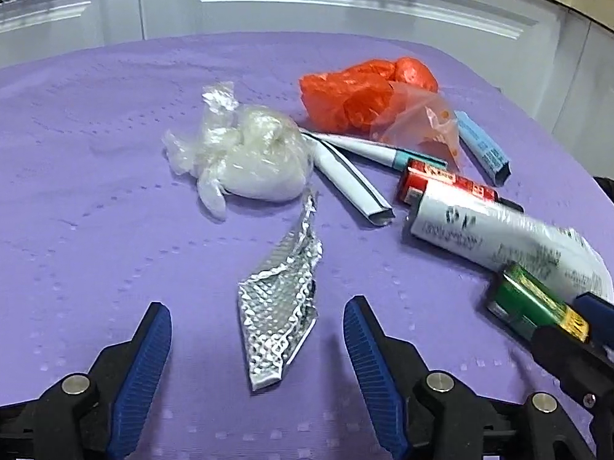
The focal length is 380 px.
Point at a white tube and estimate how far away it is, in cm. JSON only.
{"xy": [488, 233], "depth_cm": 14.0}
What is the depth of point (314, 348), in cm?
13.2
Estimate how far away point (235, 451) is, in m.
0.104
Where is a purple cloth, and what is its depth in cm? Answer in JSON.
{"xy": [3, 231], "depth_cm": 17.0}
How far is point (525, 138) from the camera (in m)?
0.253
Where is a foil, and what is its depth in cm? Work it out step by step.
Location: (276, 301)
Endpoints: (238, 286), (314, 292)
Size in the image = √((314 − 238)² + (292 − 286)²) = 76 px
True size ≈ 2.9 cm
Depth = focal length × true size ÷ size in the image = 380 × 2.9 ÷ 76 = 14.5 cm
